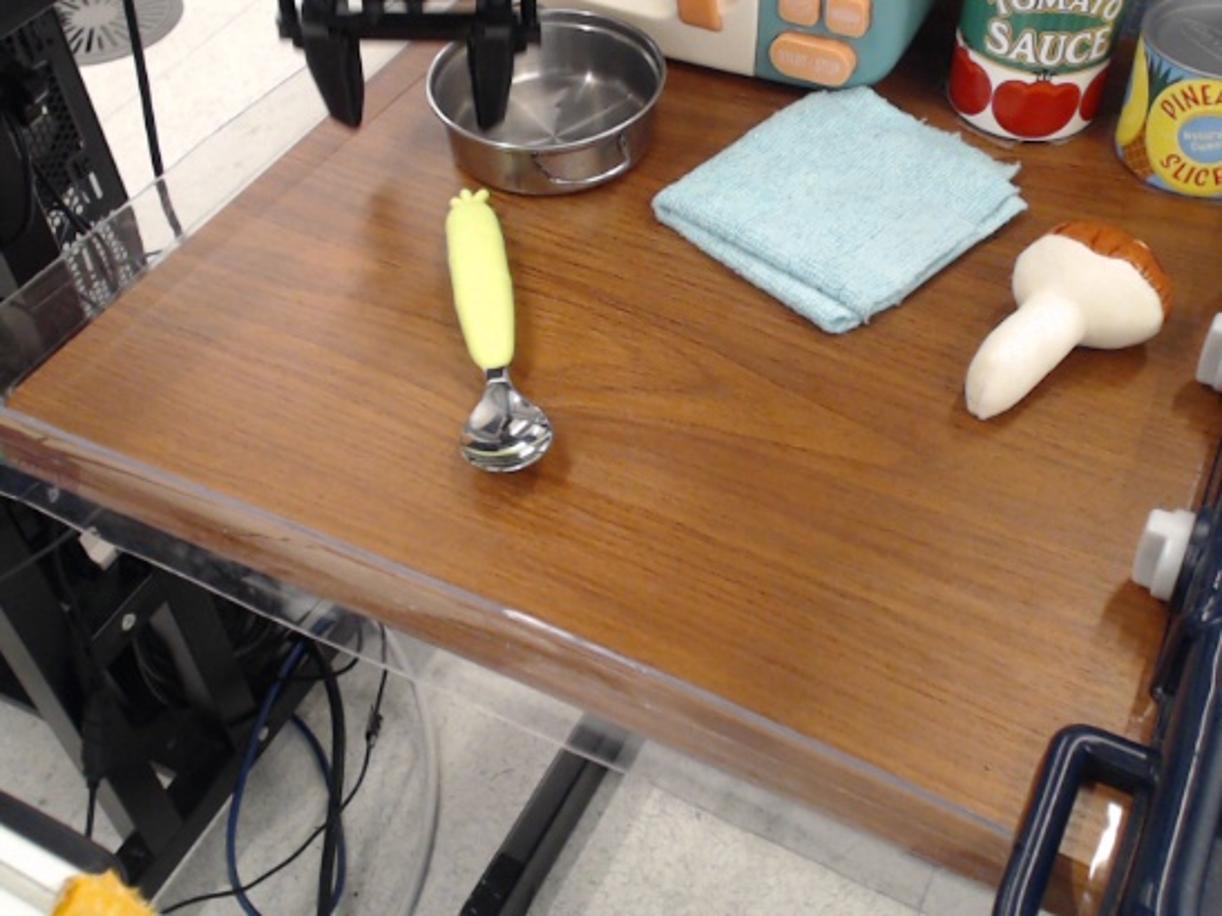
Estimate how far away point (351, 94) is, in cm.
54.8
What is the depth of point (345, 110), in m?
0.550
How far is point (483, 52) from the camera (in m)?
0.532
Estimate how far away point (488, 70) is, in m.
0.538
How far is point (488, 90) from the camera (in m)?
0.547
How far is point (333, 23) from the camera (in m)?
0.526
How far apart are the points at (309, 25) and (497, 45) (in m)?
0.071
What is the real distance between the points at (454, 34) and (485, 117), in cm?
3.7
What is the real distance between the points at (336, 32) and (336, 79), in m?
0.021
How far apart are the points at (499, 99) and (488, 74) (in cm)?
1.3
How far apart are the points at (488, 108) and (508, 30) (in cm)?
3.9
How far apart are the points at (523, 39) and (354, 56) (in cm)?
7.3
